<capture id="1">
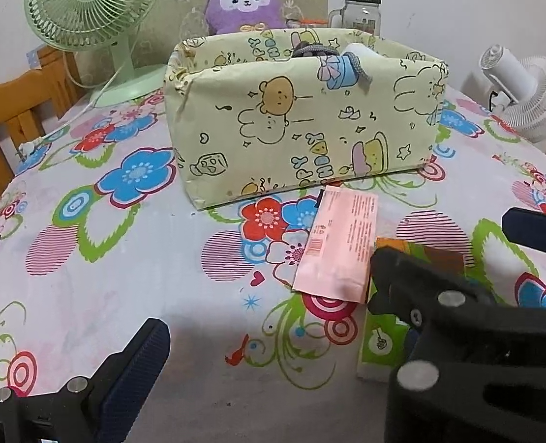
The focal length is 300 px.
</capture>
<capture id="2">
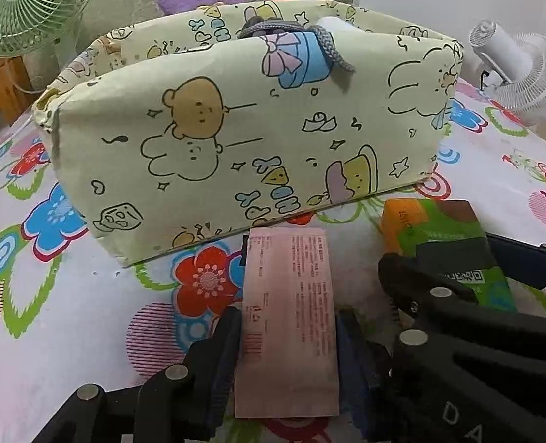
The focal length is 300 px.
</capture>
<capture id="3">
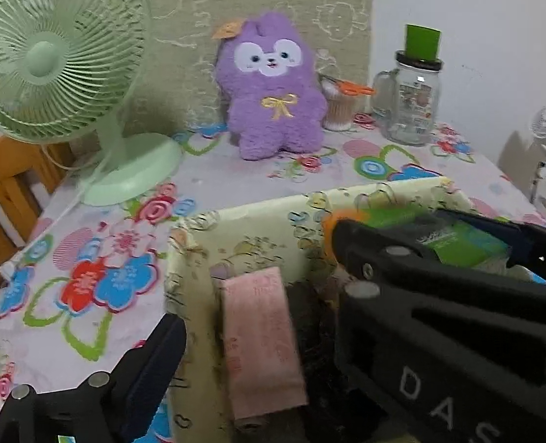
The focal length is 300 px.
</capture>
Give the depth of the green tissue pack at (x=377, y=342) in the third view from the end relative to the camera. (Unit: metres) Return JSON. {"estimate_m": 0.113}
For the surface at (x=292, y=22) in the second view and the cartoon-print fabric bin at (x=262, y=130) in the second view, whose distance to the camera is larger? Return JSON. {"estimate": "surface at (x=292, y=22) in the second view"}
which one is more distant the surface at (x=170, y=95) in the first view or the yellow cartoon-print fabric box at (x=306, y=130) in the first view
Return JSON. {"estimate": "yellow cartoon-print fabric box at (x=306, y=130) in the first view"}
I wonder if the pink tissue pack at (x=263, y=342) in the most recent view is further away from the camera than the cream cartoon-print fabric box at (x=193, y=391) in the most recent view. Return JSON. {"estimate": true}
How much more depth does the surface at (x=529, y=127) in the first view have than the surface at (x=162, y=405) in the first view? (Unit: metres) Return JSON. {"estimate_m": 0.409}
